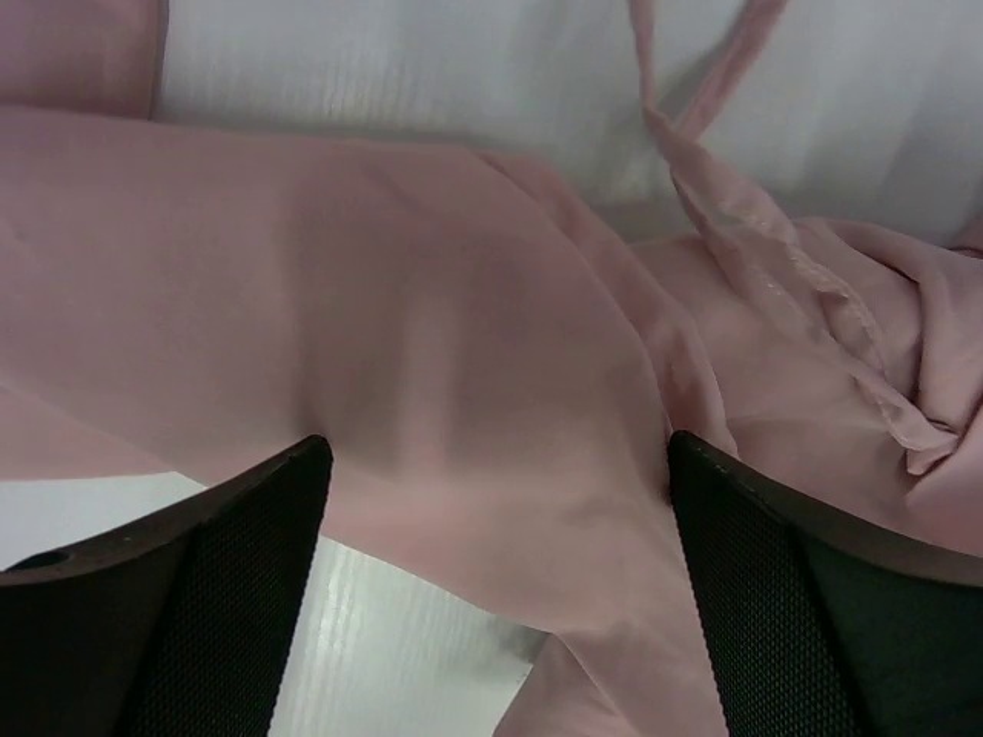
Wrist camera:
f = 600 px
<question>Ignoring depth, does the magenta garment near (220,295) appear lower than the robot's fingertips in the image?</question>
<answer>No</answer>
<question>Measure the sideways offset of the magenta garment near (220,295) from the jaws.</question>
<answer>Left 2.7 inches</answer>
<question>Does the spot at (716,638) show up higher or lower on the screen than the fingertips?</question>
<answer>Lower</answer>
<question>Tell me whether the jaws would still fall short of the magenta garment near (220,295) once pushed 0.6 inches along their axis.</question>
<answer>Yes</answer>
